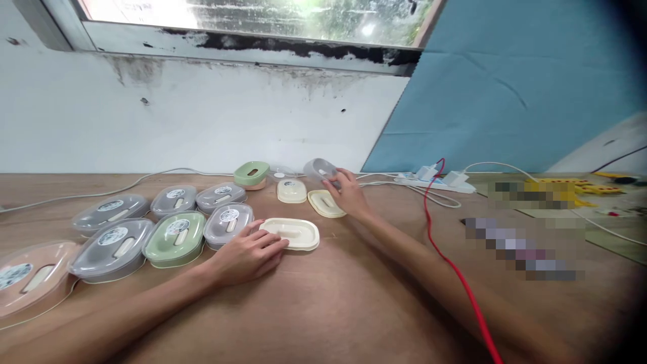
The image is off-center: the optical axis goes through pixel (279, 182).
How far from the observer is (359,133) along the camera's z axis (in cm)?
55.3

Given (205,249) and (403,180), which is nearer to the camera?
(205,249)

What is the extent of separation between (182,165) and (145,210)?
24.4 cm

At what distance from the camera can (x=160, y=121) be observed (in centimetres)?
47.7

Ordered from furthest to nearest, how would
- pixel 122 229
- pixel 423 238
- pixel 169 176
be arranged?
pixel 169 176
pixel 423 238
pixel 122 229

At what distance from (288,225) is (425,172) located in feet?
1.94

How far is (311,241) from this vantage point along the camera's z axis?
13.34 inches

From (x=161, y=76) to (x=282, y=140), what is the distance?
0.38 meters

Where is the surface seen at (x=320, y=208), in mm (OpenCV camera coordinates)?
(115, 95, 444)

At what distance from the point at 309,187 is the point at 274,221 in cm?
31.3

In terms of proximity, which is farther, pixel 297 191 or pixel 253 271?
pixel 297 191

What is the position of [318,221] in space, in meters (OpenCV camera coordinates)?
(0.099, 0.131, 0.408)

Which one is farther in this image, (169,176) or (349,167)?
(349,167)

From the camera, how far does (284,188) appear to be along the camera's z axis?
1.654 feet

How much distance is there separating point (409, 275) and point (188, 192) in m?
0.55

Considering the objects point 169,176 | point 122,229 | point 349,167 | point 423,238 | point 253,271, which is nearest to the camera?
point 253,271

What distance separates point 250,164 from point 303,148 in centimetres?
20.5

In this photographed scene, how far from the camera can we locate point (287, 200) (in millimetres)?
475

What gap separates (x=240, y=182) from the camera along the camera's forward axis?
0.48 m

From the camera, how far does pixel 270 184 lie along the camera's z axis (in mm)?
556

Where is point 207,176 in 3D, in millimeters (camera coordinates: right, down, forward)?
(-269, -28, 599)

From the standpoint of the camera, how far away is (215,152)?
561mm

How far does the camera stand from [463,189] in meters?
0.58
